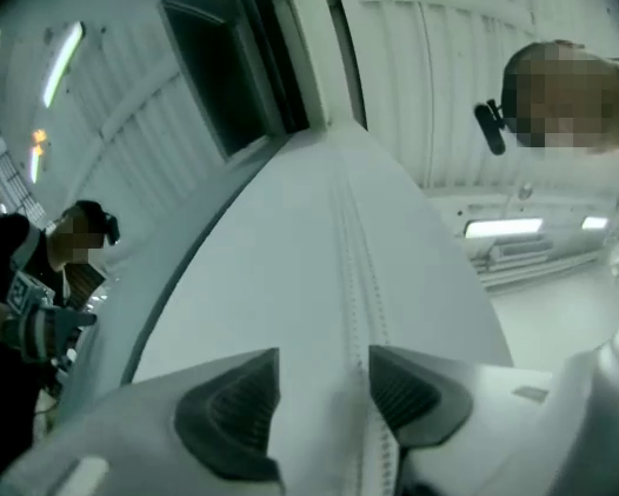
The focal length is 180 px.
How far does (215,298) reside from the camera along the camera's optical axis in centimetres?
14.5

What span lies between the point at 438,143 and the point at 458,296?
1.689 meters

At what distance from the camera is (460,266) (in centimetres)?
11.5

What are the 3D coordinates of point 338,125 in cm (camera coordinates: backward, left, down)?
(-82.0, -14.2, -63.3)

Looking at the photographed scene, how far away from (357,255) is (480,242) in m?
2.690

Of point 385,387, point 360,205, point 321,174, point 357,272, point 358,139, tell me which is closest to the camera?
point 385,387

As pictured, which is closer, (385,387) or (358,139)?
(385,387)

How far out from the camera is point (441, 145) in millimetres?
1169

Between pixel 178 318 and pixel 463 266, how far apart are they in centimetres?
25.5

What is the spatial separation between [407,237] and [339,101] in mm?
1126

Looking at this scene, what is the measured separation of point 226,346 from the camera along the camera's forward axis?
116 mm

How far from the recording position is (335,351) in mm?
103

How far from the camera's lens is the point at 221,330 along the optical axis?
0.125m

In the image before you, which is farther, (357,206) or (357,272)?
(357,206)

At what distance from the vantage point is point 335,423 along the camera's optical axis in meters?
0.074

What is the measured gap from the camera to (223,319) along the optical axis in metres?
0.131

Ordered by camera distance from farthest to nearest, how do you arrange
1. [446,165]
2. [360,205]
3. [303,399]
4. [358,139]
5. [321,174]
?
[446,165]
[358,139]
[321,174]
[360,205]
[303,399]

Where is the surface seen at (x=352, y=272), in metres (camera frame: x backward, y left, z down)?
(-0.134, -0.033, 0.019)

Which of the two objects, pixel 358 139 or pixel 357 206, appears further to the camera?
pixel 358 139

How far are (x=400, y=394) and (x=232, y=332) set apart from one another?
120mm

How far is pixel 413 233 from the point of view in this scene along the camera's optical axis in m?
0.143

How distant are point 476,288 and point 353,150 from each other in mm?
379

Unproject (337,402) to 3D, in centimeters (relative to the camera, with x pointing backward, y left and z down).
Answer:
(-8.7, -1.7, 9.6)
